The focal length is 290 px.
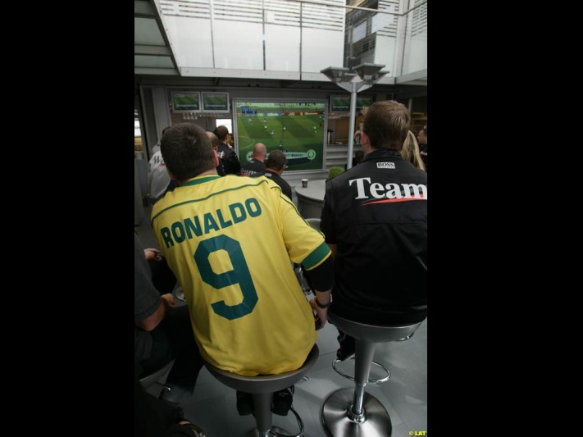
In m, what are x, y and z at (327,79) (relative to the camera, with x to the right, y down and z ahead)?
(0.77, -2.99, 6.36)

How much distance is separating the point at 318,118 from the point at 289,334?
22.5 ft

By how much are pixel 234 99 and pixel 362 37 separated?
316 centimetres

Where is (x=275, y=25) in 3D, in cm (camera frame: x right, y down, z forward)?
(-31, -384, 582)

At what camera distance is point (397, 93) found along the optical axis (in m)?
7.71

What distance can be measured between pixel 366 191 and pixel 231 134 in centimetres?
606

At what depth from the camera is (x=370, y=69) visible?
343cm

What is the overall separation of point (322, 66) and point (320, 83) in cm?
47

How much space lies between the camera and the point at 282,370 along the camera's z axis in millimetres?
1082

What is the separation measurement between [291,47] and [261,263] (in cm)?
611

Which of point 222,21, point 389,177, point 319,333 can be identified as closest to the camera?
point 389,177

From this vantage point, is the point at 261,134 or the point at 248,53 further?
the point at 261,134

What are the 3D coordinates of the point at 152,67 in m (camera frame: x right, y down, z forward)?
(-2.36, -2.57, 4.91)

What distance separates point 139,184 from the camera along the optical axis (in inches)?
209

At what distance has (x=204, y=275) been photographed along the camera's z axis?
992mm

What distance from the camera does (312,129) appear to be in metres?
7.26

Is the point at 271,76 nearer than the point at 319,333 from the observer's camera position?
No

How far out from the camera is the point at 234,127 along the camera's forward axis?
6.62 meters

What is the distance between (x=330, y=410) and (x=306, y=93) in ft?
21.7

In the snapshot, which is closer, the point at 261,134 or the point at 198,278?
the point at 198,278

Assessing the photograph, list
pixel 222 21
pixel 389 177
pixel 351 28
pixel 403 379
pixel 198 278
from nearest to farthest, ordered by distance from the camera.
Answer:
1. pixel 198 278
2. pixel 389 177
3. pixel 403 379
4. pixel 222 21
5. pixel 351 28

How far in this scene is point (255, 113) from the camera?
6.68m

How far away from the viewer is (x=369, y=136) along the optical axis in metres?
1.31
